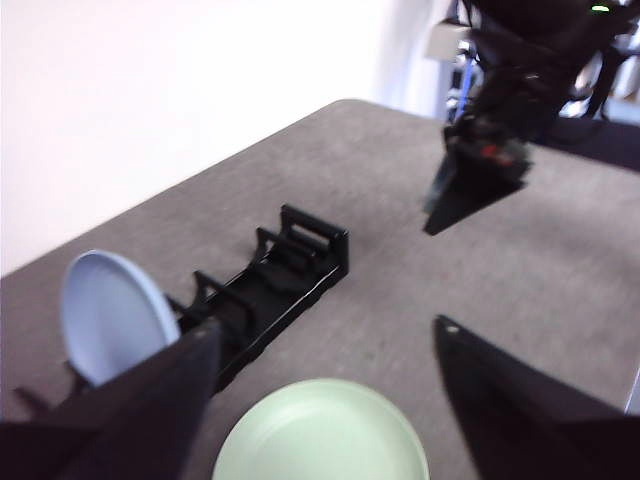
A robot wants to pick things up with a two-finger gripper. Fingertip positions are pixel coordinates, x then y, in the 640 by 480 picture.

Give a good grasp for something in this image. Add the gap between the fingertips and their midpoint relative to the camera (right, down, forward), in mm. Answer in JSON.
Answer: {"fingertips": [[23, 422], [56, 397]], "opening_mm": 36, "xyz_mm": [-299, 176, 473]}

